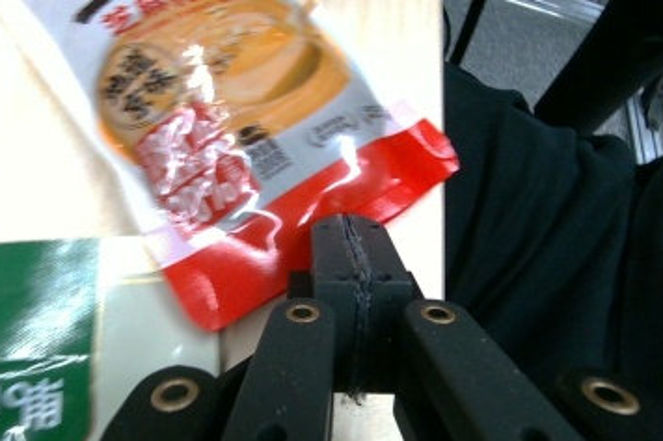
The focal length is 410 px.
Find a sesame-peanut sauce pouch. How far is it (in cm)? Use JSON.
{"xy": [252, 142], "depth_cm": 10.5}
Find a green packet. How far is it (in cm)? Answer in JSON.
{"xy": [49, 320], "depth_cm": 9.3}
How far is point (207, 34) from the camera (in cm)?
11.3
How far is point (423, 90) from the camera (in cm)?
14.4
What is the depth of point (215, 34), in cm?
11.4
